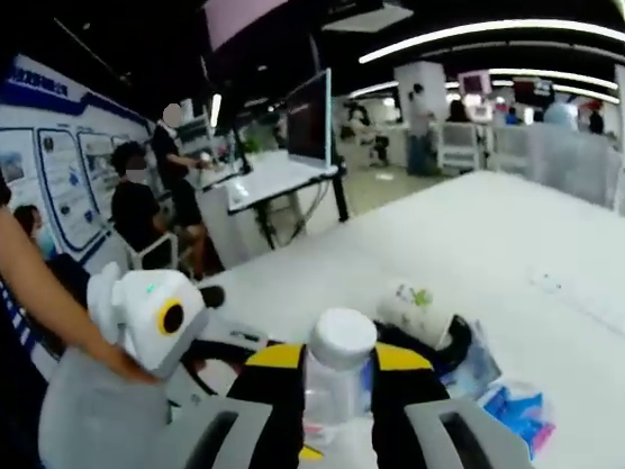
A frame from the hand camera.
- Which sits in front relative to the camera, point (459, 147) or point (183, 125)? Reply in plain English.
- Checking point (459, 147) against point (183, 125), the one with less depth is point (459, 147).
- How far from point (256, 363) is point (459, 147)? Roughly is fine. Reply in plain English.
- In the real scene, point (459, 147) and point (256, 363) are separated by 9 feet, point to point.
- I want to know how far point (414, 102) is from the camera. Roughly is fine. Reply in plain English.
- Looking through the camera, point (414, 102) is about 10 feet away.
